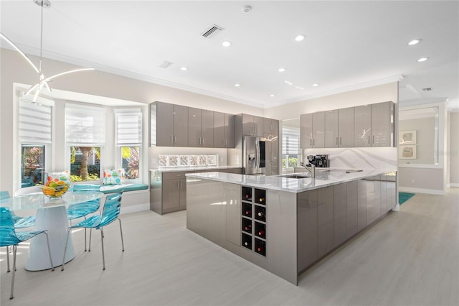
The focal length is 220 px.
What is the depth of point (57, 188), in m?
2.37
